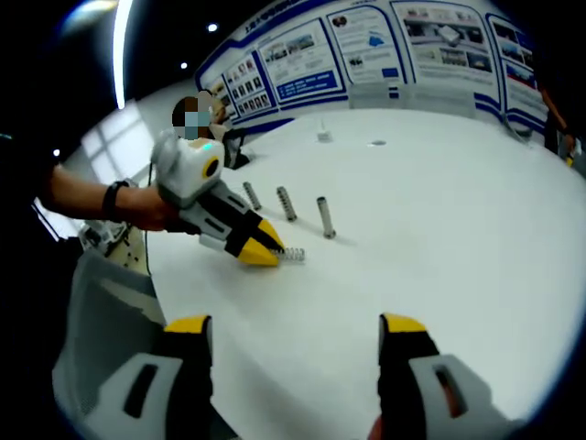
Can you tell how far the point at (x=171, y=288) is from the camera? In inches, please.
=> 10.4 inches.
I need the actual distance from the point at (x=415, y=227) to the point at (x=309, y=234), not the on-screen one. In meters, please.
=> Just about 0.146 meters.
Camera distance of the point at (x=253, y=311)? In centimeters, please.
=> It's 19.8 centimeters away.
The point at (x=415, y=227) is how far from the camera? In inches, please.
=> Approximately 8.4 inches.
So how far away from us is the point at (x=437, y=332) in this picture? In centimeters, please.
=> About 11.8 centimeters from the camera.
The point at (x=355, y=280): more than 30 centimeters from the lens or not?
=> No.
